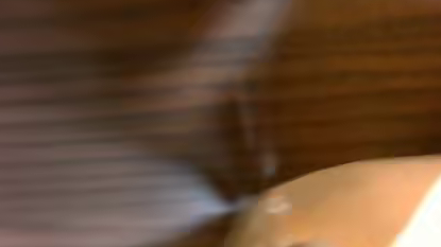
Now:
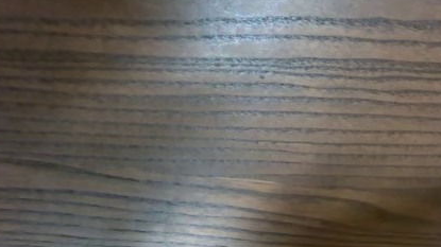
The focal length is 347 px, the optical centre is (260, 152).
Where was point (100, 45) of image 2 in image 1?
[15, 39]
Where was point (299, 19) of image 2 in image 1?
out of view
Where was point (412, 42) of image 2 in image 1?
out of view
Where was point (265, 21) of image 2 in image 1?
out of view
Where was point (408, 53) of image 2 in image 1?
out of view
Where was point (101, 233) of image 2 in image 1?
out of view
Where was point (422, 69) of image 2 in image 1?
out of view
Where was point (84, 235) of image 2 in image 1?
out of view
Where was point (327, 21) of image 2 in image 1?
out of view
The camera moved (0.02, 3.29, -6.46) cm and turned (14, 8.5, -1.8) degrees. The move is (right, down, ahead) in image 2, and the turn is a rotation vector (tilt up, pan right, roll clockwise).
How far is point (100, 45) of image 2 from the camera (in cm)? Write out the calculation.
Same point in image 1: (15, 39)
Lens distortion: small
Corrected for the turn = (15, 39) rotated by (-14, -8.5, 1.8) degrees = (-52, 111)
Shift in x = -52 - 100 = -152 px
Pixels from centre = -52 - 260 = -312 px
Depth = (focal length × move right - pixels from centre × move ahead) / shift = (347 × 0.02 - (-312) × (-6.46)) / (-152) = (6.94 - 2015.52) / (-152) = -2008.58 / (-152) = 13.2 cm
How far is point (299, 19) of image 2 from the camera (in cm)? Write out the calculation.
Same point in image 1: out of view, so can't triangulate
Depth by eye ≈ 14.6 cm
